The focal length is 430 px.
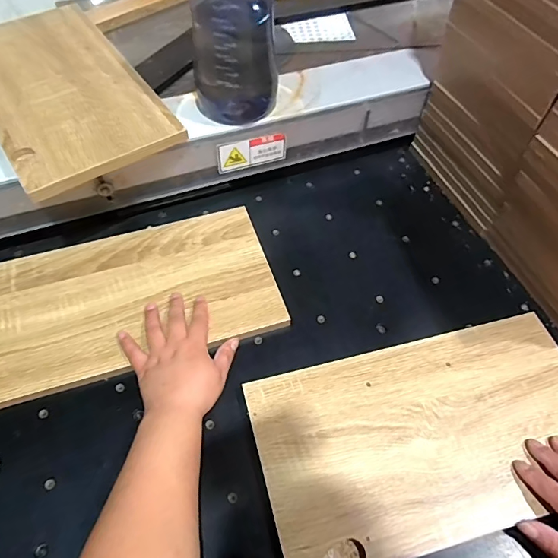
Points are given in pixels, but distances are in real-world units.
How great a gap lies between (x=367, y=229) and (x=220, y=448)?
1.168 ft

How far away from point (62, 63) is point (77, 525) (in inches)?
22.66

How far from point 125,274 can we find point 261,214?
0.209 metres

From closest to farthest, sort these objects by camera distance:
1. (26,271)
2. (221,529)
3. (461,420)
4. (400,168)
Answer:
(221,529), (461,420), (26,271), (400,168)

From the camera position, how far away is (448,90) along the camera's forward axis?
60.1 centimetres

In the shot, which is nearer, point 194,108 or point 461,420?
point 461,420

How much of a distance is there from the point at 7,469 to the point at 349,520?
0.348 m

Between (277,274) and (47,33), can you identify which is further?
(47,33)

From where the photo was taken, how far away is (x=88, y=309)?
0.520 m

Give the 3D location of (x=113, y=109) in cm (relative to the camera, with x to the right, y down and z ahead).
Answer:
(-20.8, -21.2, 54.2)

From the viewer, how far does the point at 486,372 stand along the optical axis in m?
0.487

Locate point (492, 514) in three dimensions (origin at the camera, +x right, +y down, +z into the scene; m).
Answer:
(0.201, 0.222, 0.407)

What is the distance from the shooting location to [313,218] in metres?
0.631

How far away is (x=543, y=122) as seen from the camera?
474mm

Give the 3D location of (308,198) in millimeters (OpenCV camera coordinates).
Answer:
(43, -121, 654)

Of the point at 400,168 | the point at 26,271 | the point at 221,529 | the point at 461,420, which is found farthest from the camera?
the point at 400,168

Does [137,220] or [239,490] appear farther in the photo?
[137,220]

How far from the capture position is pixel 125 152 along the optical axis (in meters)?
0.503

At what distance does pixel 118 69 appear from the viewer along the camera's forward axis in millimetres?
588

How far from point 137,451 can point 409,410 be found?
27.7cm

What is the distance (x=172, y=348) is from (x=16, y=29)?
0.550m

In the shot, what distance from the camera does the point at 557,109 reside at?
45.6 cm

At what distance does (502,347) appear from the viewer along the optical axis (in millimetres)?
505
